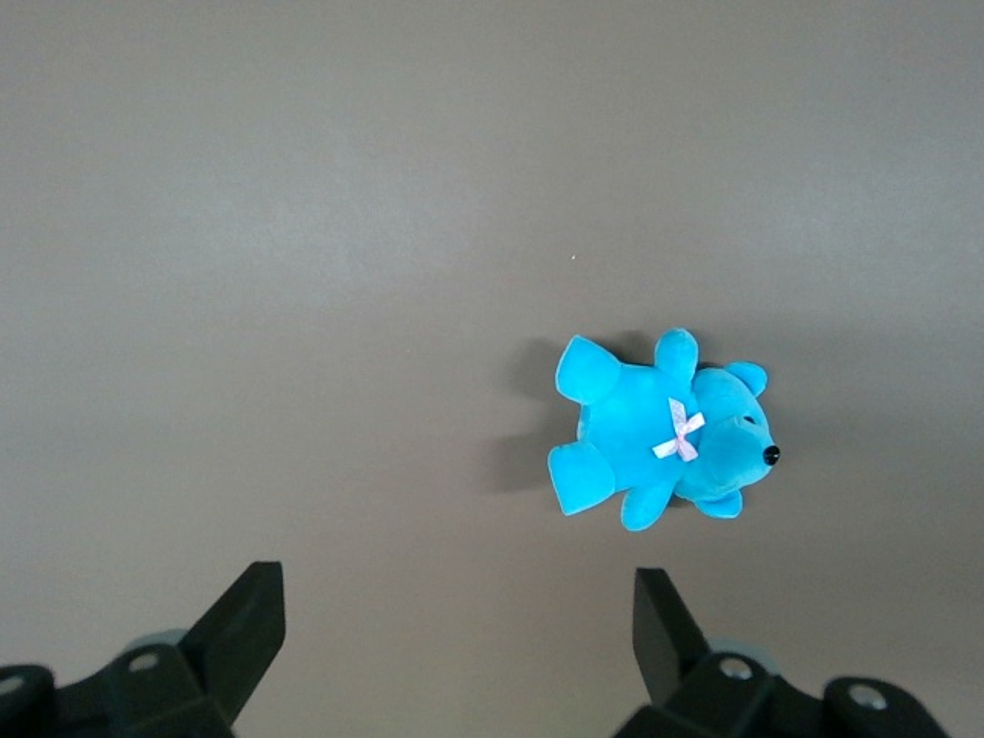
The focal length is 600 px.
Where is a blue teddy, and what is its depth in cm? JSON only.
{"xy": [663, 429], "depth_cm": 49.1}
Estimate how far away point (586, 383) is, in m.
0.493
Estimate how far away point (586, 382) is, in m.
0.492
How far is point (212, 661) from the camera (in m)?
0.110
